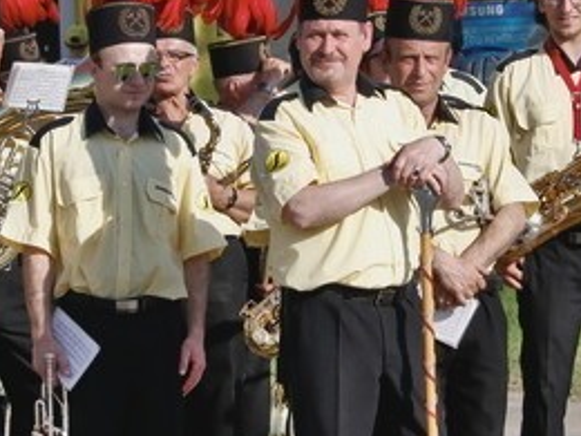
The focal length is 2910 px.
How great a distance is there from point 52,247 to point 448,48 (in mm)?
1482

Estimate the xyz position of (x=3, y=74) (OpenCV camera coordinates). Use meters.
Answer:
(-1.19, -0.59, 12.05)

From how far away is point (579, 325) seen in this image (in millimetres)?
11517

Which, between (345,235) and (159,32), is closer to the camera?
(345,235)

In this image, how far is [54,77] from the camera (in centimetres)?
1060

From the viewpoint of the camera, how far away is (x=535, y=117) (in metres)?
11.5

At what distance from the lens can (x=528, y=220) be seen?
34.1ft

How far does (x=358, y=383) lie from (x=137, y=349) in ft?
2.74

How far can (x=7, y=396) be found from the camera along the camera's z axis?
1160 centimetres

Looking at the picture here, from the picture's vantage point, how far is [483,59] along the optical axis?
2374cm

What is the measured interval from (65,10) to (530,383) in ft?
46.9

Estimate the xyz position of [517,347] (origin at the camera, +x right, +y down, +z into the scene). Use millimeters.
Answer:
(1307, 748, 16865)

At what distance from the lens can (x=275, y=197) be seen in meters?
9.08

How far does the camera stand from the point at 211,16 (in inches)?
494

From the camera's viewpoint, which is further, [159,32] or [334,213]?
[159,32]

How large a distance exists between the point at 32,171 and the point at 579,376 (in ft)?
23.1

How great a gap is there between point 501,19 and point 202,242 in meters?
14.5

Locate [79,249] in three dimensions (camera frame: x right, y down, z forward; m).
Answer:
(-0.70, 0.10, 9.58)

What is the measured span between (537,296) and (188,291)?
2.18 meters

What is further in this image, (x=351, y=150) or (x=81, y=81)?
(x=81, y=81)

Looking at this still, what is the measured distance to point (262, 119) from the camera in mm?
9183
